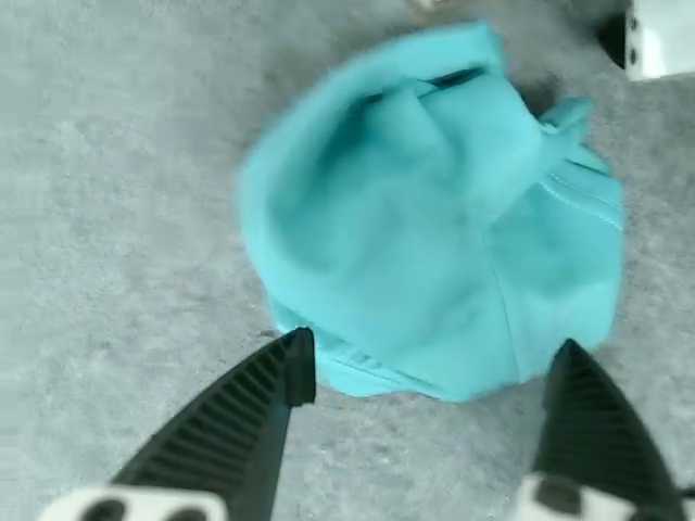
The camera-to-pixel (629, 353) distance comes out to 23cm.
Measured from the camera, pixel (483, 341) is 20cm away.
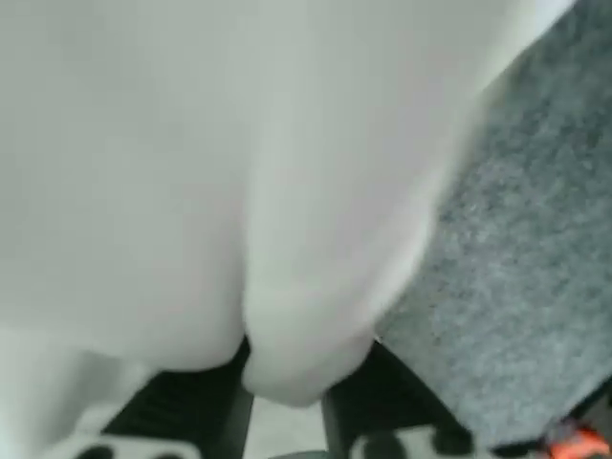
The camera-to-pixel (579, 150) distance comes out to 10cm.
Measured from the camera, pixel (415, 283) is 14cm away.
